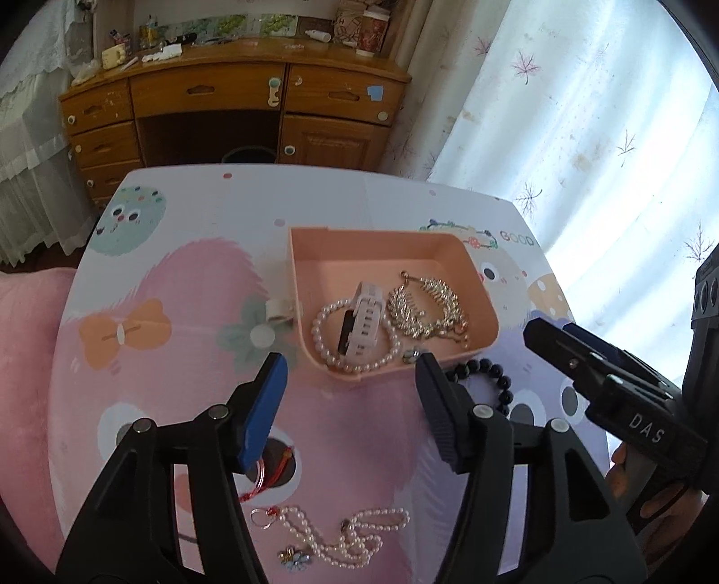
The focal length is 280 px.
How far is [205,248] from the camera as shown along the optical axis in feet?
0.83

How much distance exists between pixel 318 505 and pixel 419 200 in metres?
0.38

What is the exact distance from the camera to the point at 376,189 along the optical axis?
0.36m

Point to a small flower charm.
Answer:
(410,356)

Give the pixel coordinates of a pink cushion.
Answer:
(23,359)

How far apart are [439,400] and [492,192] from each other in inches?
22.30

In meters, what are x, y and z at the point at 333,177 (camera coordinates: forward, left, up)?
(0.356, 0.026, 0.142)

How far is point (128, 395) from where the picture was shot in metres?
0.16

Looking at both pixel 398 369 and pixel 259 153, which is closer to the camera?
pixel 398 369

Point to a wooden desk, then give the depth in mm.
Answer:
(233, 95), 593 mm

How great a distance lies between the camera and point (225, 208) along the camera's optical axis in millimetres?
286

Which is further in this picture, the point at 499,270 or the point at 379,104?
the point at 379,104

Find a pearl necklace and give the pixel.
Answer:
(346, 536)

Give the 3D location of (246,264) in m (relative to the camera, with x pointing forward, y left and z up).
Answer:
(0.254, 0.103, 0.017)

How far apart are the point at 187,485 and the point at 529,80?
2.360ft

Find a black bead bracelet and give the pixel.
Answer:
[492, 375]

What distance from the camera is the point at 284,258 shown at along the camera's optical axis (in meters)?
0.27

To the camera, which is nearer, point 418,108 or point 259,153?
point 418,108

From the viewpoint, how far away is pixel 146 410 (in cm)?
15.8

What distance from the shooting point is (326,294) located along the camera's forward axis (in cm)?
25.4

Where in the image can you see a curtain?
(584, 112)

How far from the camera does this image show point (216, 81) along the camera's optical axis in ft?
1.79

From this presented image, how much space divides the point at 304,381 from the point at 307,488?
88 millimetres
